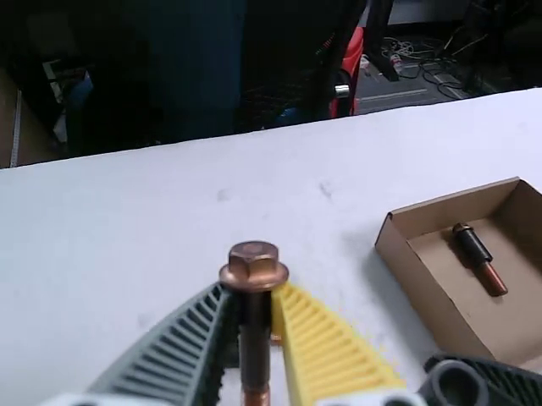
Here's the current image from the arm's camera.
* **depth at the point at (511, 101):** 0.568 m
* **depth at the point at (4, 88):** 1.260 m
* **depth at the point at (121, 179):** 0.421 m
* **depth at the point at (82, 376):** 0.279 m
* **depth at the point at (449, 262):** 0.358 m
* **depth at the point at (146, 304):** 0.320 m
